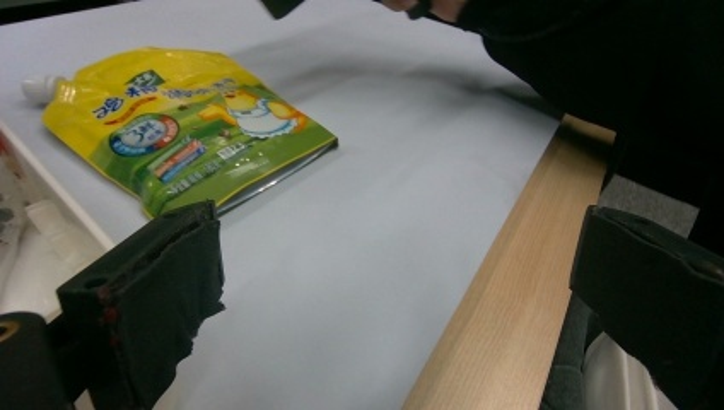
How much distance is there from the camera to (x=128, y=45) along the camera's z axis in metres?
0.37

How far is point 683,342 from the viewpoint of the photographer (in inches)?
2.55

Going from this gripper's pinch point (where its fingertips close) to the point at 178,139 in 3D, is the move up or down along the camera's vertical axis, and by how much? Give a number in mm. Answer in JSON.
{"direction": "up", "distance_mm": 50}

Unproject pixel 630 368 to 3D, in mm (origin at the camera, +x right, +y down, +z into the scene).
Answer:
(149, 90, 204)

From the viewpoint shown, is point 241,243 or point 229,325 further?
point 241,243

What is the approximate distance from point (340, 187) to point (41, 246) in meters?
0.17

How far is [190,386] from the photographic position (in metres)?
0.15

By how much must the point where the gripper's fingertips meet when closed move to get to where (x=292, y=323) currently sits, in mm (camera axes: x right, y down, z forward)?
(-43, 50, 68)

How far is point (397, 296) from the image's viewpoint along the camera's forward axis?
201mm

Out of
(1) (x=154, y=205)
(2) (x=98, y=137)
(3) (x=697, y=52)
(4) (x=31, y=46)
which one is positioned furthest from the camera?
(4) (x=31, y=46)

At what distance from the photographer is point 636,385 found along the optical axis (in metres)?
0.20

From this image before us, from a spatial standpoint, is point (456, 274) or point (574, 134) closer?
point (456, 274)

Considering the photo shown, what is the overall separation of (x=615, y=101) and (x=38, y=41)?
52.3 centimetres

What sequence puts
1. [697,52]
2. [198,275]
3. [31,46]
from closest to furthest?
1. [198,275]
2. [697,52]
3. [31,46]

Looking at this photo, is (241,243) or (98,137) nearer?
(241,243)

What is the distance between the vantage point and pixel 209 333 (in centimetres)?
17.2

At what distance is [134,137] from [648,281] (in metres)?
0.26

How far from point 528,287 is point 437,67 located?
0.902ft

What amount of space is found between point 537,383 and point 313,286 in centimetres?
12.8

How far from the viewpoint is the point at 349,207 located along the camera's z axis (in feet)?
0.80

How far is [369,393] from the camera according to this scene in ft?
0.54

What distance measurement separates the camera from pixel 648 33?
0.27 m

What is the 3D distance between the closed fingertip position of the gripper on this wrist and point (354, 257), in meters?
0.11

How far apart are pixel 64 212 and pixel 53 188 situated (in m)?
0.02

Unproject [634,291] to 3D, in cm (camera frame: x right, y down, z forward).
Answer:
(5.4, 1.7, 7.3)

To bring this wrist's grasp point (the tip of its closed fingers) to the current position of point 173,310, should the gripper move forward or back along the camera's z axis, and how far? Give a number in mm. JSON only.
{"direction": "back", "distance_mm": 44}

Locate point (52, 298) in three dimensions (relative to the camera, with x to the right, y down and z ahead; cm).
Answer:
(-14.0, 4.2, 16.6)
